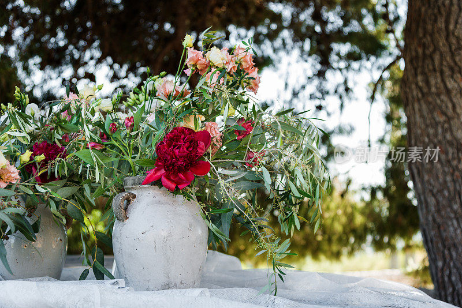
Seen from the camera, the red peony flower at x=180, y=158 lies at a depth of 106 cm.
The camera depth at the vase handle at x=120, y=205 is 111 cm.
The range from the camera to the green leaf at x=247, y=185 is 113 cm.
